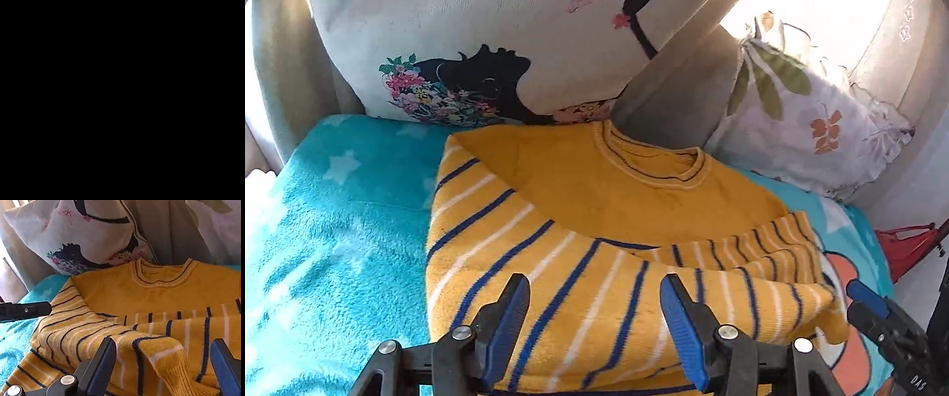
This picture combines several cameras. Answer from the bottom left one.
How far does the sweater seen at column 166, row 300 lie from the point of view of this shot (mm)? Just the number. 301
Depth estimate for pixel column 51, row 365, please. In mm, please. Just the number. 305
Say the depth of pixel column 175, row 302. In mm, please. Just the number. 289
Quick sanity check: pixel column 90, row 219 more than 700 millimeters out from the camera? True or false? False.
